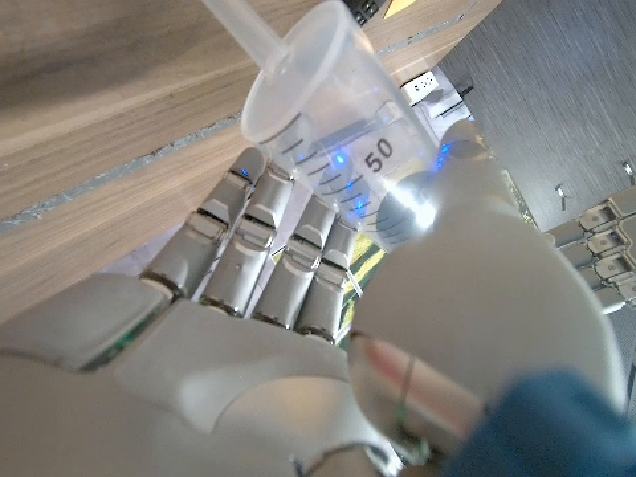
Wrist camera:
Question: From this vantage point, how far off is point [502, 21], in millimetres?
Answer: 1429

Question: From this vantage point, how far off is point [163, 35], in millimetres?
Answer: 165

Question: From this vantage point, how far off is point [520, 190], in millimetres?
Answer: 1735

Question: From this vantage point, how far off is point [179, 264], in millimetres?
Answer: 95

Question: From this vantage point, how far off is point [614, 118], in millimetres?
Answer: 1354

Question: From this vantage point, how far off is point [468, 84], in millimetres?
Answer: 1635

